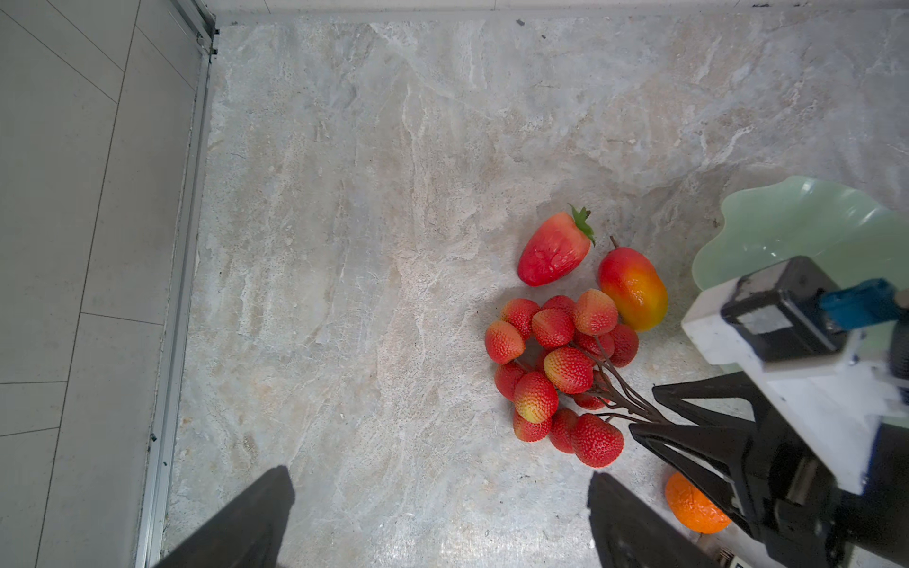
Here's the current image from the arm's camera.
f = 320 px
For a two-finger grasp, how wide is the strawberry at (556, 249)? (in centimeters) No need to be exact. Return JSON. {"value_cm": 5}
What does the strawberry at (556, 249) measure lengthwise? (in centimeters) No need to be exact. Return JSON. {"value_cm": 9}
